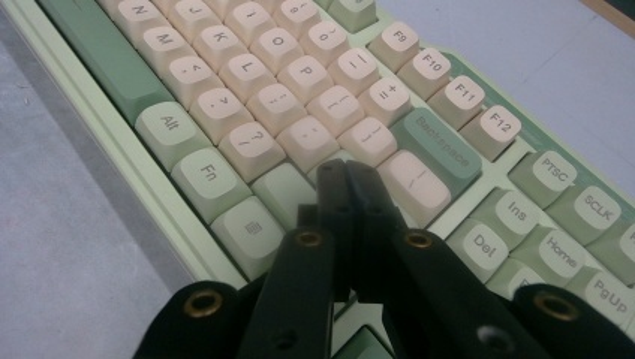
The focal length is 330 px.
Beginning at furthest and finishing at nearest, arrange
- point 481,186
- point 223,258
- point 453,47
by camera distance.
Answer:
1. point 453,47
2. point 481,186
3. point 223,258

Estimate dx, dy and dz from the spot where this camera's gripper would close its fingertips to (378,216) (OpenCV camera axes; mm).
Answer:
(5, 2, -37)

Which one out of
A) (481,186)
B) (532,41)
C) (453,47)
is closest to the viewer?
(481,186)

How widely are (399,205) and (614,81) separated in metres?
0.241

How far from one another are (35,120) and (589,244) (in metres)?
0.222

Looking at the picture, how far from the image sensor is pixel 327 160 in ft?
0.384

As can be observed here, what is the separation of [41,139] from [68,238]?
0.045 metres

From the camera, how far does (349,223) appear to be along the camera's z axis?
0.077 metres

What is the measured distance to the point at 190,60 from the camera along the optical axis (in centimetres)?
12.4

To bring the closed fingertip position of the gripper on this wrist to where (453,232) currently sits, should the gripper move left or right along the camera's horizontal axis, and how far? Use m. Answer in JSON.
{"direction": "right", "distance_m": 0.041}

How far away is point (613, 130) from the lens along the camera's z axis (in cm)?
21.0

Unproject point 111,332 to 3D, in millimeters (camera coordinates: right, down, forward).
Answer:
(-65, 49, 103)

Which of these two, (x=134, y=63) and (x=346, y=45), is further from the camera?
(x=346, y=45)

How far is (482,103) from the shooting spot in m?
0.137

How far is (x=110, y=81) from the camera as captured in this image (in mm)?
114

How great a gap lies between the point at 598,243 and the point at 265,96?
0.136m

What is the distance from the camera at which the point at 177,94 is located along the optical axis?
0.392 feet

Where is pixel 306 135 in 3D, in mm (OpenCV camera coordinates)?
(-4, -16, 117)

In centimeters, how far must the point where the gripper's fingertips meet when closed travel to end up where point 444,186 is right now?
3.7

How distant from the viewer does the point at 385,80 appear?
133 millimetres

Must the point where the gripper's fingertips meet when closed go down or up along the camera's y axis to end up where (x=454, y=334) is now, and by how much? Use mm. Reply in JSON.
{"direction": "down", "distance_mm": 17}

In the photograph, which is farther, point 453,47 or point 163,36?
point 453,47

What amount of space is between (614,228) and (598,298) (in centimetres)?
3.1

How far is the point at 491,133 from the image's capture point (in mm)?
129

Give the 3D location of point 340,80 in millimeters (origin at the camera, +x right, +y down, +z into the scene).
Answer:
(10, -41, 134)

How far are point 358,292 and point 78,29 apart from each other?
13.7cm

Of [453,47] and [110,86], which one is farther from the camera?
[453,47]
